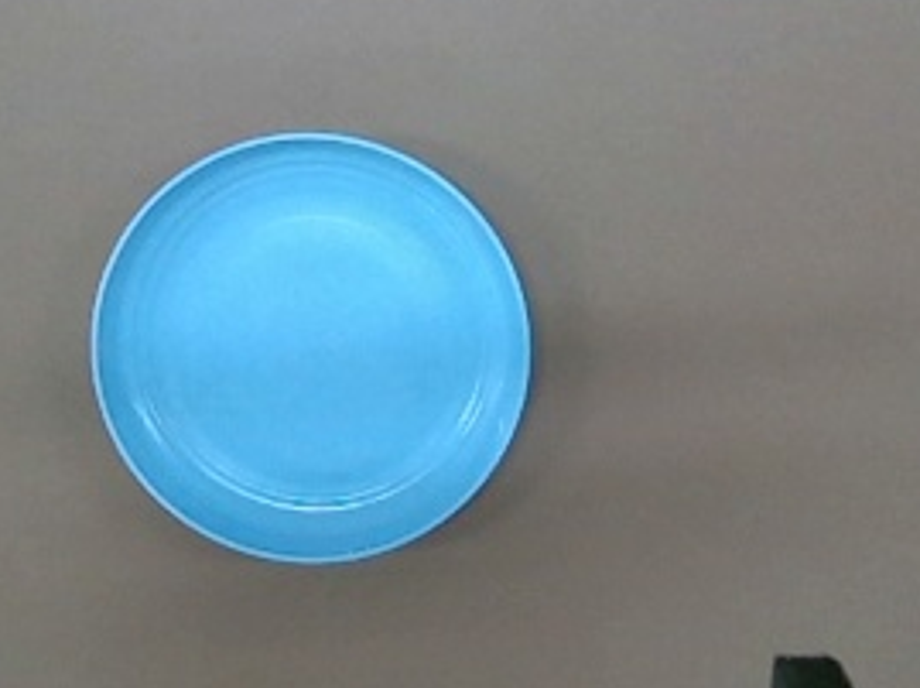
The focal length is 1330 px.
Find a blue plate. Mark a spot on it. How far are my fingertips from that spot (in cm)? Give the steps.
Where the fingertips would meet: at (385, 684), depth ≈ 16.4 cm
Blue plate: at (312, 350), depth ≈ 61.8 cm
Forward = object depth - fingertip depth = 61.8 - 16.4 = 45.4 cm
Right of the fingertips ≈ -6.2 cm
Down from the fingertips ≈ 1.6 cm
Total distance = sqrt(forward^2 + right^2 + down^2) = sqrt(45.4^2 + (-6.2)^2 + 1.6^2) = 45.8 cm
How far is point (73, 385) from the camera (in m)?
0.624
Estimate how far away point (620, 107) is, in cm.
61.4
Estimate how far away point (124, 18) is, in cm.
60.9
